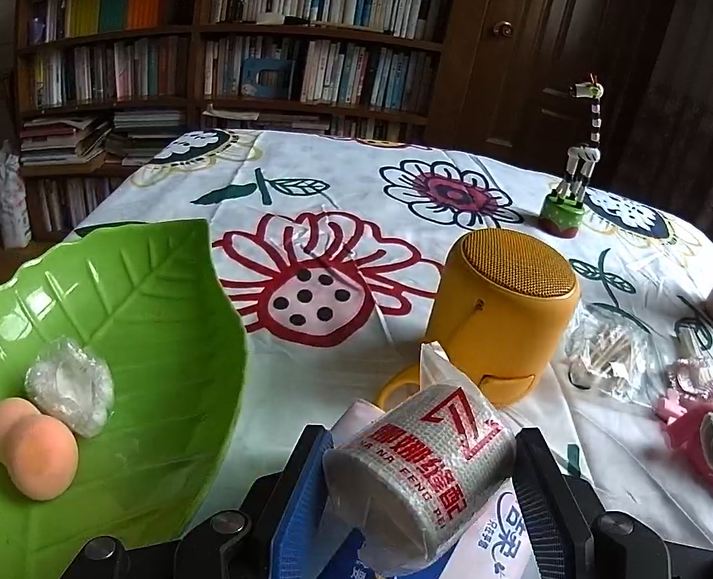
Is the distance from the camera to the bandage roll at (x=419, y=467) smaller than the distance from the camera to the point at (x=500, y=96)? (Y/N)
Y
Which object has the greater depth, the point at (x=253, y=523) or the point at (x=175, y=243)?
the point at (x=175, y=243)
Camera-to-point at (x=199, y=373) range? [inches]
8.8 inches
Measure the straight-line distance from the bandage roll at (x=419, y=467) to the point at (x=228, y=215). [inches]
12.4 inches
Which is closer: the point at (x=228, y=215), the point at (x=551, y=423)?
the point at (x=551, y=423)
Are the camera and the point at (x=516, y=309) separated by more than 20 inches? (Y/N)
N
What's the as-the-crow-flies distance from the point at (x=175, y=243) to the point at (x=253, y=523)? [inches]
9.1 inches
